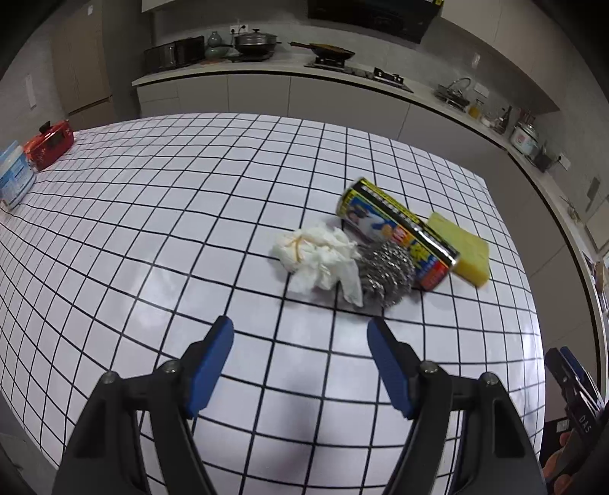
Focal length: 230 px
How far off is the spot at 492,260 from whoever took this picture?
262 mm
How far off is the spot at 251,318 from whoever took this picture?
190 mm
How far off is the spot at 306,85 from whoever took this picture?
1139 mm
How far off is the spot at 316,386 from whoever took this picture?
163 mm
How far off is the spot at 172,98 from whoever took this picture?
1272 mm
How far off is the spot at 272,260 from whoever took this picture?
224 mm
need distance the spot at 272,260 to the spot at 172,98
1867 mm
